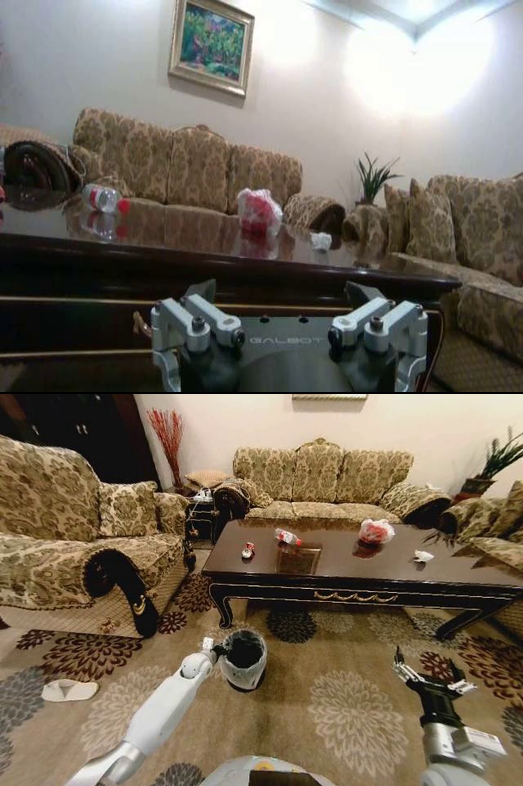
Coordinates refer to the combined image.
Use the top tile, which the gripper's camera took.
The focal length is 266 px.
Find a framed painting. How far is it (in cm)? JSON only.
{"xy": [210, 41], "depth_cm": 271.5}
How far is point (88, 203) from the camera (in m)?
0.937
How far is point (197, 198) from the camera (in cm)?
238.5
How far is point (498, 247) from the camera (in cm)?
169.4
